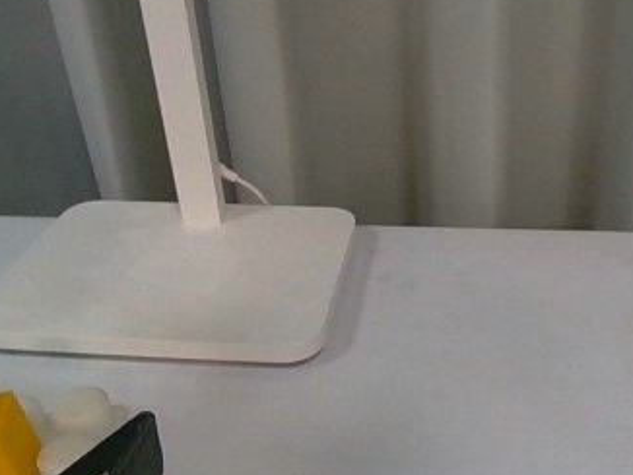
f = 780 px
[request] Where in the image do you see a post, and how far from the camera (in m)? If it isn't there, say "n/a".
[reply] x=167, y=0, 0.466m
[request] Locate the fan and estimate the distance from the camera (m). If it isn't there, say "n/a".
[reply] n/a
